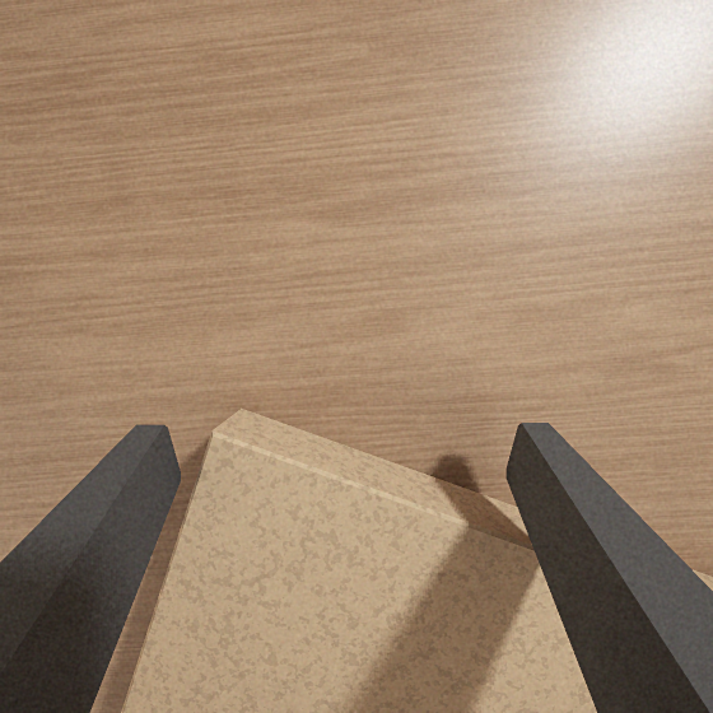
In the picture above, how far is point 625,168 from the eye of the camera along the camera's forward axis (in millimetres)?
107

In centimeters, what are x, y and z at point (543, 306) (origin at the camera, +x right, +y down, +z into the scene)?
(5.0, -1.3, 11.1)

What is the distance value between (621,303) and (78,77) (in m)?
0.156

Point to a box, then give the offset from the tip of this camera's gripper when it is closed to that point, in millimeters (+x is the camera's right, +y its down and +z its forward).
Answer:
(348, 591), offset (1, 33, -2)

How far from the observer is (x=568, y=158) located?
0.107m

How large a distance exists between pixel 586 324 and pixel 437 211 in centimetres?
5.0

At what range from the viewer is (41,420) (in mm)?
120

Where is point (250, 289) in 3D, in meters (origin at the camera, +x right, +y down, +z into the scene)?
(-0.029, -0.018, 0.113)

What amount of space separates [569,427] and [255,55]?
0.424 ft

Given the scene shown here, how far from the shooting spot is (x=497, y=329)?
0.368 ft

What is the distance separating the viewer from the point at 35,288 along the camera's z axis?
116mm

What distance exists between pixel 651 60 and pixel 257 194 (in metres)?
0.105

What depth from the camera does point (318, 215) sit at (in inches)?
4.35

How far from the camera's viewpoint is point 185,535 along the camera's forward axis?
0.318ft

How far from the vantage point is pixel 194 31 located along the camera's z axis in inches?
4.20
